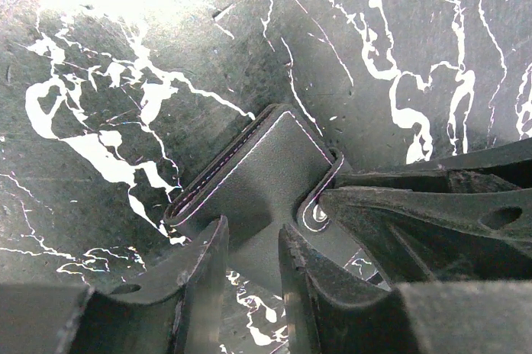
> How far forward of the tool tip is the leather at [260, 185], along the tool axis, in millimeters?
14 mm
